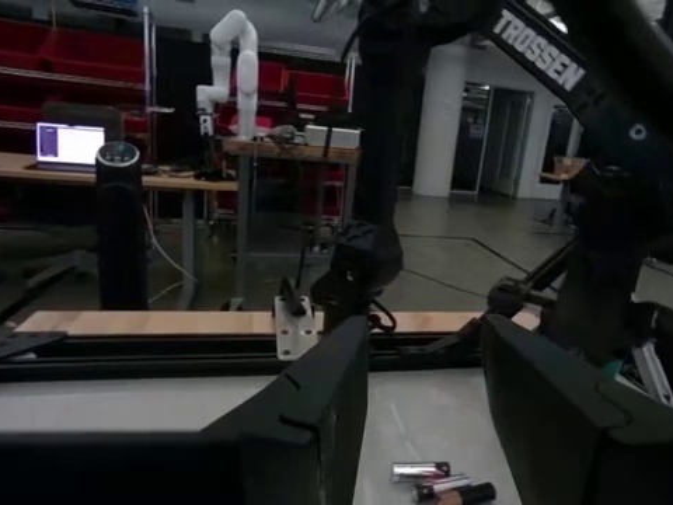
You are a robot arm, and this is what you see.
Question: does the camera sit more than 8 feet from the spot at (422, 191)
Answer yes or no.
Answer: Yes

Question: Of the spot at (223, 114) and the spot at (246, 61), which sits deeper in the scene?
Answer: spot at (223, 114)

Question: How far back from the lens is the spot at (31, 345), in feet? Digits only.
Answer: 1.7

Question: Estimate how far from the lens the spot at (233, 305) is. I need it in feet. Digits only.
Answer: 8.7

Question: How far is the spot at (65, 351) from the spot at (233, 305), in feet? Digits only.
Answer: 7.1

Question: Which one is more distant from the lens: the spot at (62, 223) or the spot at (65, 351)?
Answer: spot at (62, 223)

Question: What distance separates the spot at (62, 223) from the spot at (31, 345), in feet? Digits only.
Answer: 8.9

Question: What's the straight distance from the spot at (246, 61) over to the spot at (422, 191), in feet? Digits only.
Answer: 11.7

